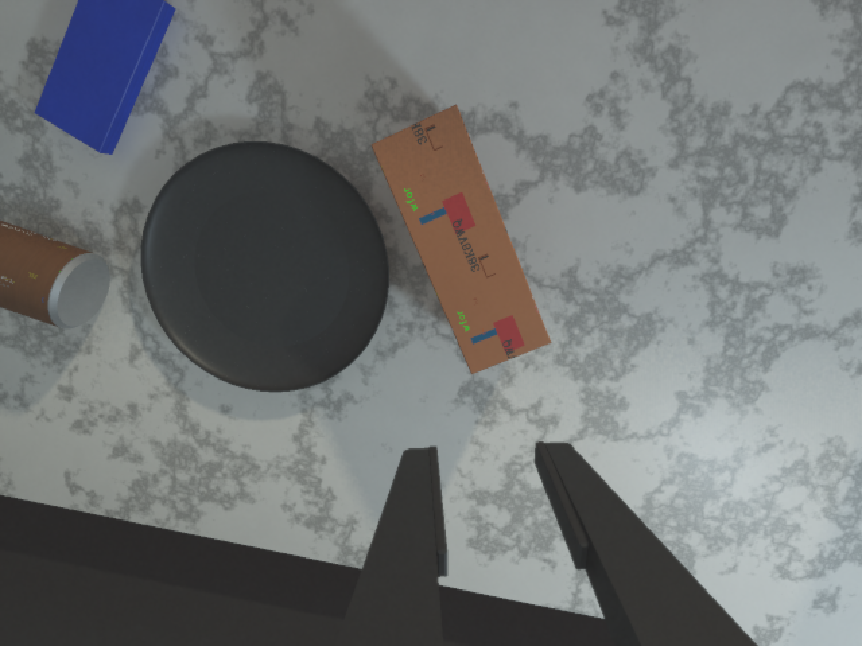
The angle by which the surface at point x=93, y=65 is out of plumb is 90 degrees.
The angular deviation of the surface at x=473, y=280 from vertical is 90 degrees.
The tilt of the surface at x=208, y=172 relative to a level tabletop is 25 degrees.
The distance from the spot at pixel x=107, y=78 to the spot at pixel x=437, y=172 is 12 inches.
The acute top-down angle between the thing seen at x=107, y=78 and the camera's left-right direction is 58 degrees.
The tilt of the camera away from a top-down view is 13 degrees.
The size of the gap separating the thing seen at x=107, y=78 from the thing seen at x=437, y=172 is 9 inches.
